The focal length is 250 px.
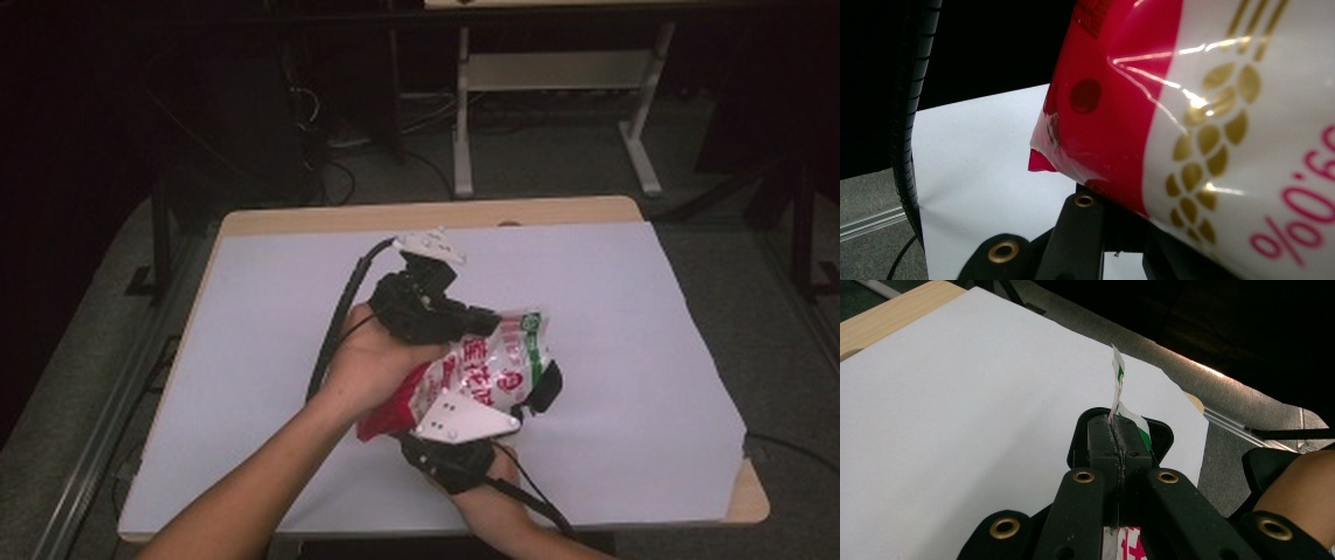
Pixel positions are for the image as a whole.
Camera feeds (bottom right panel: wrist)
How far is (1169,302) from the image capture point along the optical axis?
1.192 metres

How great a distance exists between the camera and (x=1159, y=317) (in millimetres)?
1266

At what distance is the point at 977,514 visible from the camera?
272mm

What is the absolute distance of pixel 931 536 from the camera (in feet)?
0.829

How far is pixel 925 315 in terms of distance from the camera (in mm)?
425

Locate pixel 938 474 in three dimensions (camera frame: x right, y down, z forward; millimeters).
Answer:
(-170, 62, 287)

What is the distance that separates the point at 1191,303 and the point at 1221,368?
0.365 metres

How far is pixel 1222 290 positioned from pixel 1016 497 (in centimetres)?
117.6

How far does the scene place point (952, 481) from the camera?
11.27 inches

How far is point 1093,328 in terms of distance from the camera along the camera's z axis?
151.8cm

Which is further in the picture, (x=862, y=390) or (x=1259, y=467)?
(x=1259, y=467)

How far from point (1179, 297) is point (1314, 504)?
1111 millimetres

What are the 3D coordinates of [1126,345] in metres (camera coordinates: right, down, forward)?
(0.229, -0.444, 1.491)

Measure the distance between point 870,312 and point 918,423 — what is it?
27.6cm

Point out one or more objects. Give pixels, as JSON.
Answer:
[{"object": "bag", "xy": [1118, 376]}]

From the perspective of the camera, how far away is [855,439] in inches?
11.47

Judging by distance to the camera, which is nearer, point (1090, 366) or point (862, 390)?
point (862, 390)

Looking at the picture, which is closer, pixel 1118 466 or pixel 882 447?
pixel 1118 466
